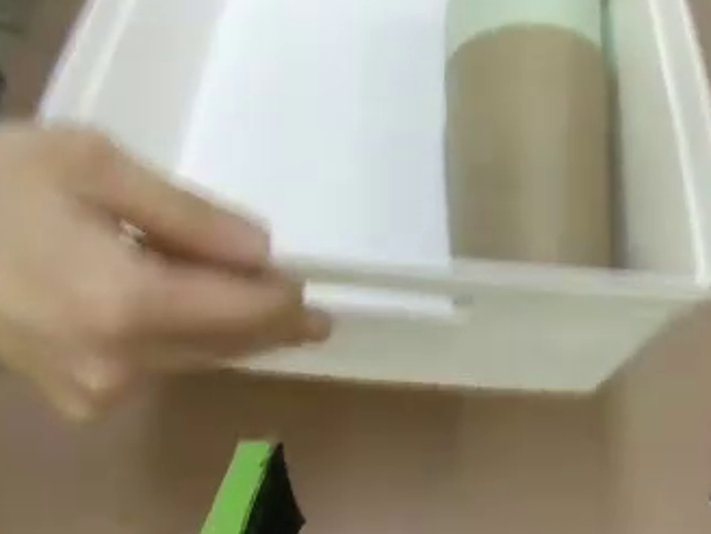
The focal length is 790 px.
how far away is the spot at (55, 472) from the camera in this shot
45.0 cm
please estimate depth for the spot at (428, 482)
44.2 cm
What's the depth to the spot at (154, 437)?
46.0 cm
